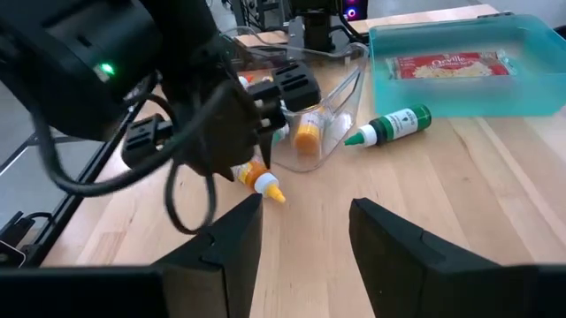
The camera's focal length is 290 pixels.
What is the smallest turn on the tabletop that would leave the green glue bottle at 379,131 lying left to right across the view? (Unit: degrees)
17

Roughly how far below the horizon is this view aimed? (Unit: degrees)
45

